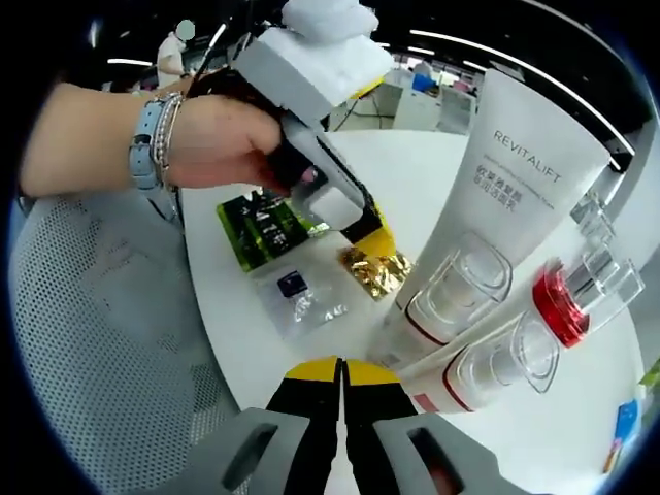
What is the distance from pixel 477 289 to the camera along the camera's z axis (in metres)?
0.065

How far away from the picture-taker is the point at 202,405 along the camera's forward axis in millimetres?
109

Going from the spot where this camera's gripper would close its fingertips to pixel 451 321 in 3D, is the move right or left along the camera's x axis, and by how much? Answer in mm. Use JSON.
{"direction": "right", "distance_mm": 33}

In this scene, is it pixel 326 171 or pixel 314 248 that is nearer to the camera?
pixel 326 171

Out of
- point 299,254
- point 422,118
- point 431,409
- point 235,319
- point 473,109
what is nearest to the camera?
point 431,409

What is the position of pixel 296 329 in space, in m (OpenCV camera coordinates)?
(-0.037, 0.057, 0.165)

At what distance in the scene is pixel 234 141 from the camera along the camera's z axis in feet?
0.299

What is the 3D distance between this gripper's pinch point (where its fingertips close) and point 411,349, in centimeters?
3.4

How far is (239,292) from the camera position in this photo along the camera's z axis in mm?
177

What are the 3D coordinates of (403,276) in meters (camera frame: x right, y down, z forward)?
(0.060, 0.019, 0.211)

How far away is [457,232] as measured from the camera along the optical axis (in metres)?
0.092

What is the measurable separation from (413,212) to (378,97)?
3.409 metres

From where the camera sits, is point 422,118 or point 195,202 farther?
point 422,118

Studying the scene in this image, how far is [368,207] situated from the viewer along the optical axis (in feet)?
0.453

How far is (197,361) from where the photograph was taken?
13.1 cm

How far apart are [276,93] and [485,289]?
120mm

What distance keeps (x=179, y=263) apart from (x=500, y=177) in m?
0.267

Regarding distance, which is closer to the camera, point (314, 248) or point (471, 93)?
point (314, 248)

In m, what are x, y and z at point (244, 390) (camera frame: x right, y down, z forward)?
(-0.072, 0.097, 0.127)

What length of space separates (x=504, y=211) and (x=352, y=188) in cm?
8.3

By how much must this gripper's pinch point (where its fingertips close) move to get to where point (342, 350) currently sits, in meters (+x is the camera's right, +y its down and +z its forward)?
(-0.012, 0.016, 0.032)

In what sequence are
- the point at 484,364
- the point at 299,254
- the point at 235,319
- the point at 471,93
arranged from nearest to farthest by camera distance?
the point at 484,364
the point at 235,319
the point at 299,254
the point at 471,93

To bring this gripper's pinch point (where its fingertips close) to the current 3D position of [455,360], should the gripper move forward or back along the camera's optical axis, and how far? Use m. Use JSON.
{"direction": "back", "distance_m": 0.047}

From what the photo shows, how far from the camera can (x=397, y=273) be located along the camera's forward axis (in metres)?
0.212

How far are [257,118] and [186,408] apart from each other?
20.0 cm

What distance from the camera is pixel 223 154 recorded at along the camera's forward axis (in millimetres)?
94

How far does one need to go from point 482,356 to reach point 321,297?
0.460 ft
